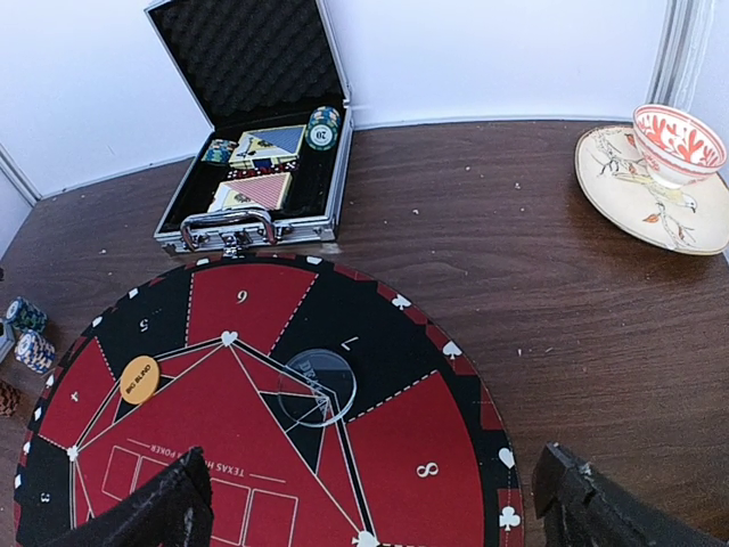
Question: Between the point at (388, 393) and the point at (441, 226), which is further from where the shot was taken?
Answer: The point at (441, 226).

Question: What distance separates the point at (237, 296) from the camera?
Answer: About 34.9 cm.

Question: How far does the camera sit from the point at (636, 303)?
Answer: About 27.6 cm.

